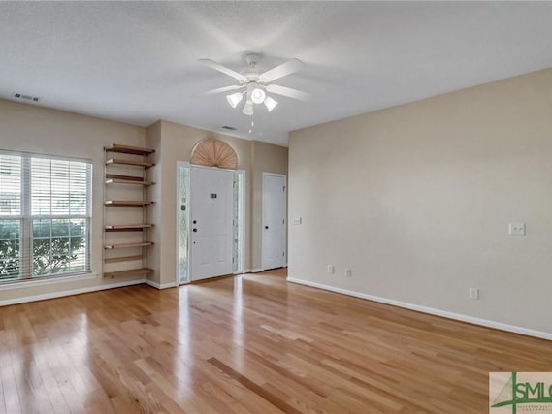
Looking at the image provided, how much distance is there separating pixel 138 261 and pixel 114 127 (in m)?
2.25

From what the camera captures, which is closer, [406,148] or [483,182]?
[483,182]

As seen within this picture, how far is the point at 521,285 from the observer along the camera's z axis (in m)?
3.13

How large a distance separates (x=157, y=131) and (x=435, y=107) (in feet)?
13.5

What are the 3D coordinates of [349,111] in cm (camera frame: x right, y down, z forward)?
(107, -138, 440)

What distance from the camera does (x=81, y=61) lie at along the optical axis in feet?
9.67

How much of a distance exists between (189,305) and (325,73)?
3.31 m

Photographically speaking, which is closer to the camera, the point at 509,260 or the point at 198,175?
the point at 509,260

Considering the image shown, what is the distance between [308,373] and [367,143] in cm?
321

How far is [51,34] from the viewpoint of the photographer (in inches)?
98.2

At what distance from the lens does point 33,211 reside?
427 centimetres

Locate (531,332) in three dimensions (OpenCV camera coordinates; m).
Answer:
(2.59, 1.27, 3.07)

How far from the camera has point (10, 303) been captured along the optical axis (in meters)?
4.06

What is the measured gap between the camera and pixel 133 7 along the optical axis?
2159 millimetres

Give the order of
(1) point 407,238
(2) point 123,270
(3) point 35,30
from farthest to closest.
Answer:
(2) point 123,270
(1) point 407,238
(3) point 35,30

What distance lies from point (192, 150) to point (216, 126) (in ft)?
1.96

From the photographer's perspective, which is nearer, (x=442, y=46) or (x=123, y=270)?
(x=442, y=46)

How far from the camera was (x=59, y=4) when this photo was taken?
2.13 m

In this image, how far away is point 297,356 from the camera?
2.66 m

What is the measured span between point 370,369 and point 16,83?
4.70m

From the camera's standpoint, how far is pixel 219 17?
89.3 inches

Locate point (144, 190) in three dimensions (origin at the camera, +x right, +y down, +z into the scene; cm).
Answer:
(-228, -29, 530)

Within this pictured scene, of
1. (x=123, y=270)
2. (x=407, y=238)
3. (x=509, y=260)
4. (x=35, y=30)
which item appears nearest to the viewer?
(x=35, y=30)
